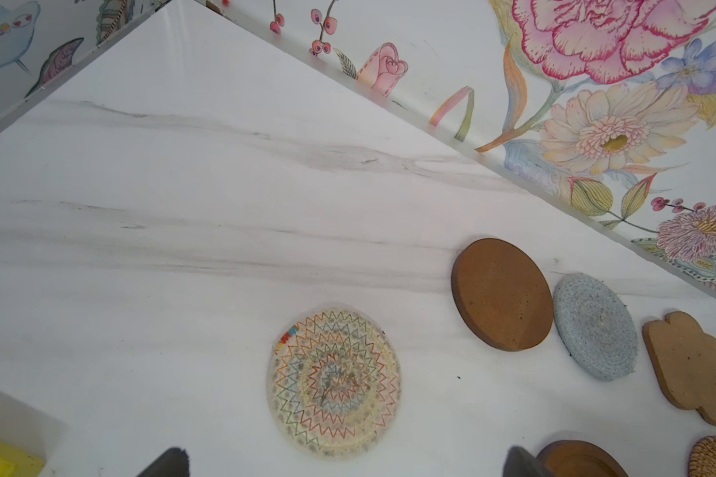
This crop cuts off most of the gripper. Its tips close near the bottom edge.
In camera coordinates, the grey woven coaster at x=595, y=325 has a depth of 33.8 cm.
The camera depth at the plain dark brown disc coaster at x=501, y=291 is 31.3 cm.
Seen from the wrist camera, the grey woven coaster at x=595, y=325 is offset from the fingertips by 25.7 cm right.
